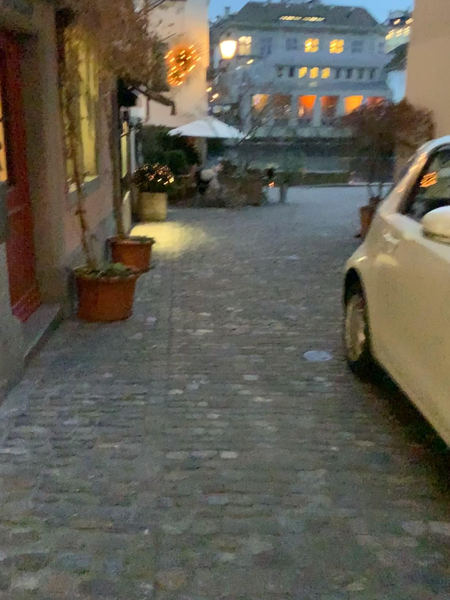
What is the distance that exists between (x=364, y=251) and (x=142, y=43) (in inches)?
104

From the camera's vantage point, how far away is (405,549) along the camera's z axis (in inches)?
79.0

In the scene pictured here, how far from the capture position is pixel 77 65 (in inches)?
171

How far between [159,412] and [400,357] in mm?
1217

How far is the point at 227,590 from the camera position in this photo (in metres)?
1.79

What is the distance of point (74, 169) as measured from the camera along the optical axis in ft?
15.0

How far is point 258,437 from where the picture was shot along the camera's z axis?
108 inches

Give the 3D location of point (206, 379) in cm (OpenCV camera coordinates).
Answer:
(-11, 47, 339)

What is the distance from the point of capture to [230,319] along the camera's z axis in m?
4.48

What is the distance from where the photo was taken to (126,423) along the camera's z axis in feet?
9.25

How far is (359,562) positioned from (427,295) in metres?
1.07

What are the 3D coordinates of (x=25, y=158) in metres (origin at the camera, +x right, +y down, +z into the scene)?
(-1.39, -0.99, 4.00)

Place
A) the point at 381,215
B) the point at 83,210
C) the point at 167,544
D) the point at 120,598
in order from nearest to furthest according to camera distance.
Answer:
the point at 120,598, the point at 167,544, the point at 381,215, the point at 83,210

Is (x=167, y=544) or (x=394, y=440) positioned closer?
(x=167, y=544)

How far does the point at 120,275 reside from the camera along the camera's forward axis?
4.83 metres

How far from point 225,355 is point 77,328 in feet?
3.86

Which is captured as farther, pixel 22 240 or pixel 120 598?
pixel 22 240

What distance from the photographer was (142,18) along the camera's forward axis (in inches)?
172

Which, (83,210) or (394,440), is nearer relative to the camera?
(394,440)

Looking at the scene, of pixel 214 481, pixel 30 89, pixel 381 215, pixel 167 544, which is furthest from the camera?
pixel 30 89

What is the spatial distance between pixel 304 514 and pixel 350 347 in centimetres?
159

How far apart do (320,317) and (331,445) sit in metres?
1.96

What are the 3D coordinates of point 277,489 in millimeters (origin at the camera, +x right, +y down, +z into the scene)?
(208, 755, 2321)
